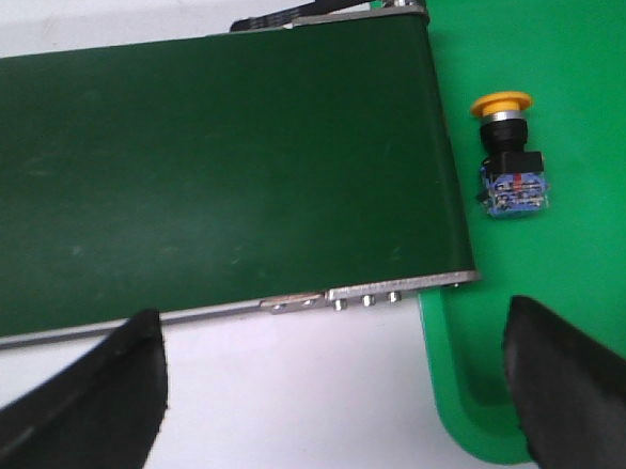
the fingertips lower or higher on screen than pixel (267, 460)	higher
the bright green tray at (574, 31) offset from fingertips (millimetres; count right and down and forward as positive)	+177, -52, +302
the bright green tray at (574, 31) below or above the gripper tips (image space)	above
